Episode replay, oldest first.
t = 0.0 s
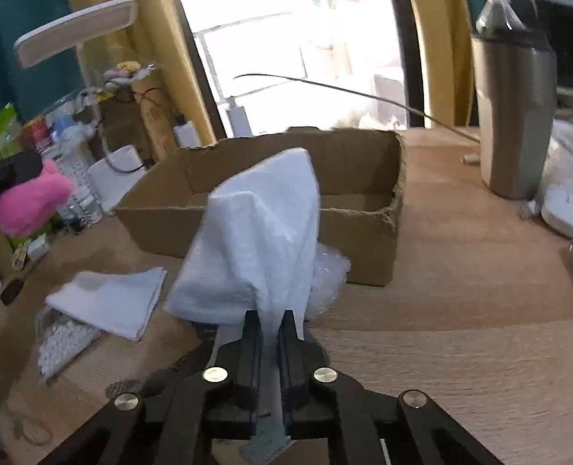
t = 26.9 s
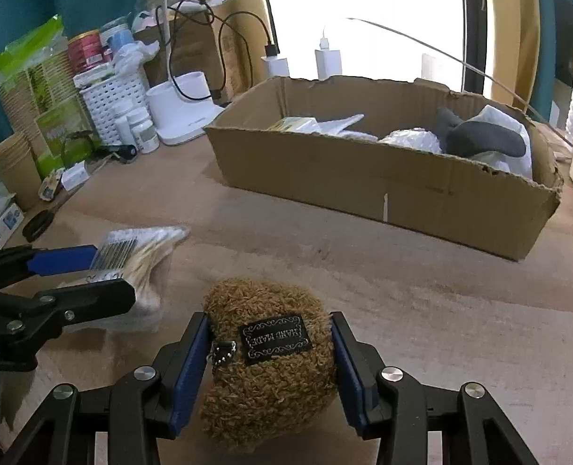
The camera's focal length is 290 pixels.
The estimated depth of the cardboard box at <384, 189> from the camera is 6.9 in.
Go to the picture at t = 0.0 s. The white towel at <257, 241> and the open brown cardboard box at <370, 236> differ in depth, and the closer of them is the white towel.
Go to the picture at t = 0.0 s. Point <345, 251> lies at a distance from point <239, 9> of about 83.8 in.
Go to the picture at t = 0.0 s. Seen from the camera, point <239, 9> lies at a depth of 61.7 in.
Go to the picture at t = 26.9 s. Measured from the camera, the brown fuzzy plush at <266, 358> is 3.7 in away.
